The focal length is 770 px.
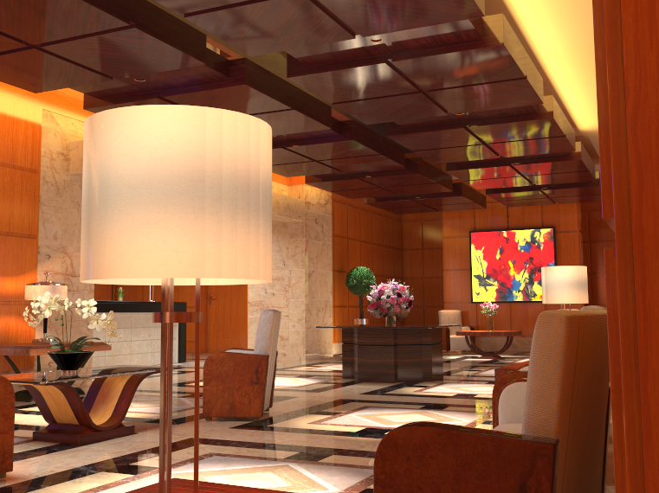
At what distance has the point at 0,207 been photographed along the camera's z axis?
8744 mm

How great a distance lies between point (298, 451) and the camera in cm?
523

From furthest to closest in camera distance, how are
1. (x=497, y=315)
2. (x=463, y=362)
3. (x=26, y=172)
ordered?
(x=497, y=315) > (x=463, y=362) > (x=26, y=172)

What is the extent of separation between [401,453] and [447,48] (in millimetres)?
5283

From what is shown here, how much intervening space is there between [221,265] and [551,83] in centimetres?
1061

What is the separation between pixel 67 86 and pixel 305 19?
3.04 m

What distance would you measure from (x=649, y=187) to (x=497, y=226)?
17571 mm

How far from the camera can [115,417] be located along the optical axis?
5919mm

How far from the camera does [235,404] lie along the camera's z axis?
663 cm

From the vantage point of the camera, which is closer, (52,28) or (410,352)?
(52,28)

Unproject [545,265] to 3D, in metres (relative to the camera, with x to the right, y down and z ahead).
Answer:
(4.99, 0.43, 17.81)

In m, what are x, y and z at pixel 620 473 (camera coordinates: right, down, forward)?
(0.47, 0.37, 1.26)

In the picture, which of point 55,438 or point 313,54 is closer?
point 55,438

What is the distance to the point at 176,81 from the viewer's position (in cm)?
806

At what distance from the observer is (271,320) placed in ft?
22.2

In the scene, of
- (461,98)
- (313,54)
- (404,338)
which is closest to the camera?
(313,54)

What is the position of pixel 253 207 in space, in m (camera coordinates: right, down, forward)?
(-0.13, -0.07, 1.29)

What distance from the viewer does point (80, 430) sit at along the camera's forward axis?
18.4 ft

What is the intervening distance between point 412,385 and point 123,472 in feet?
19.0

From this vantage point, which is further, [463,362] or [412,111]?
[463,362]

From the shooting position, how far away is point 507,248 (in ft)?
59.8

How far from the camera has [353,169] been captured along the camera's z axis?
41.4 ft

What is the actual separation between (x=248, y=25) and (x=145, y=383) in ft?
18.8
